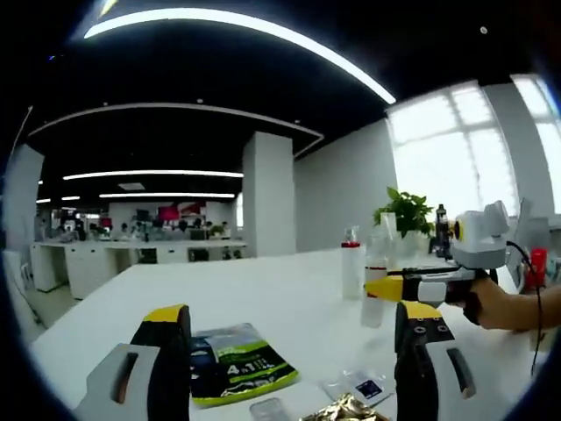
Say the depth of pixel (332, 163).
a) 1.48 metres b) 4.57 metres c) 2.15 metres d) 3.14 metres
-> d
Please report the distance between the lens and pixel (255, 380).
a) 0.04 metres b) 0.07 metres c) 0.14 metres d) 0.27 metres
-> c
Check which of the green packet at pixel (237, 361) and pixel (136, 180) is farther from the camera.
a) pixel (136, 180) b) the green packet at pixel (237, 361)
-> a
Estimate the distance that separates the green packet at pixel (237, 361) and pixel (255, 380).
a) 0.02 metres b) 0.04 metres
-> b
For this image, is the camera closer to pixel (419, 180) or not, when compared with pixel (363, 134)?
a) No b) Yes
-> b
